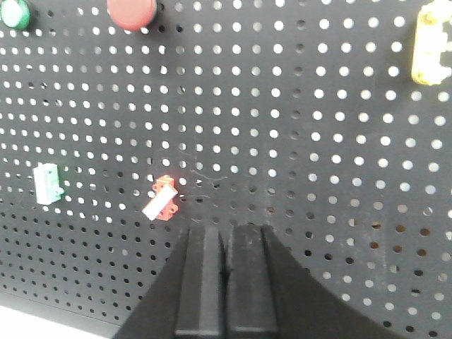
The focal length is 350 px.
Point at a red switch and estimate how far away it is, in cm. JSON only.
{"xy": [132, 14], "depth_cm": 27.7}
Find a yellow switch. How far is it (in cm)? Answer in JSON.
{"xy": [427, 70], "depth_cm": 20.8}
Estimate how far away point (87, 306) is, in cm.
39.0
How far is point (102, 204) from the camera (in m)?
0.35
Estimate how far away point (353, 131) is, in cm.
25.5
